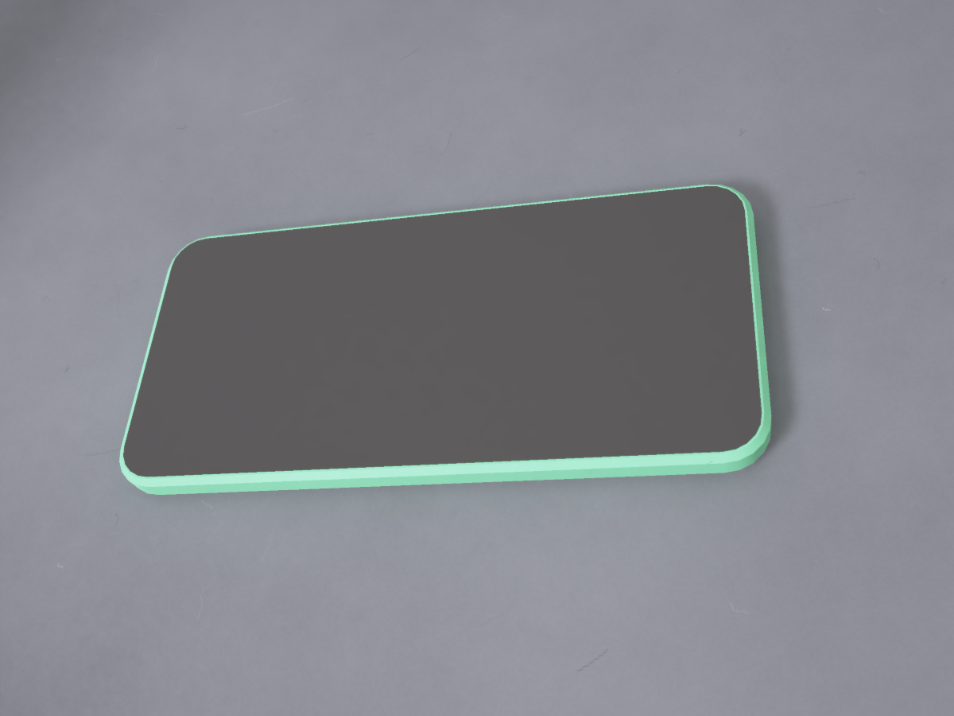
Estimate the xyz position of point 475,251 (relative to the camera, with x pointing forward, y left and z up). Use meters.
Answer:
(0.267, 0.001, 0.028)

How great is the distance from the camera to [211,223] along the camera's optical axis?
307 millimetres

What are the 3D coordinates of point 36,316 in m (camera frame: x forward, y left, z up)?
(0.305, 0.131, 0.012)

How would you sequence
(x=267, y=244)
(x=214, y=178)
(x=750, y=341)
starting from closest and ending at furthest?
(x=750, y=341) < (x=267, y=244) < (x=214, y=178)

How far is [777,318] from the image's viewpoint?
0.245m

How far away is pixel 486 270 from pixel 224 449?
0.260 feet

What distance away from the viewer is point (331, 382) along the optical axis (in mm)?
257

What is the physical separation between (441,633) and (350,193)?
0.134 m

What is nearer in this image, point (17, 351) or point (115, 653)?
point (115, 653)

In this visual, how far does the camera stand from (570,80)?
30.1 cm

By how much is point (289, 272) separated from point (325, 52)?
0.094m

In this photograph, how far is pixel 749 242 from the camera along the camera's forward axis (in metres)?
0.248

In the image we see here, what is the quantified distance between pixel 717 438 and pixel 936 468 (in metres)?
0.046

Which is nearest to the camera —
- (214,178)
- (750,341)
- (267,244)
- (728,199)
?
(750,341)

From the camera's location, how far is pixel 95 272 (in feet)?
1.012

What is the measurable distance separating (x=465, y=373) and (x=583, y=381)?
0.096 ft

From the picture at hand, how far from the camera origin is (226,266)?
28.5 cm

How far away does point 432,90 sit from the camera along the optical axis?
0.313 meters

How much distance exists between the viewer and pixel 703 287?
24.4cm

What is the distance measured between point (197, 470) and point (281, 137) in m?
0.117

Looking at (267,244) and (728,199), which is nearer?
(728,199)

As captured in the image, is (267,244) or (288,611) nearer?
(288,611)

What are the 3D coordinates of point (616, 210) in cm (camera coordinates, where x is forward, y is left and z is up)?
(26.2, -3.6, 3.8)
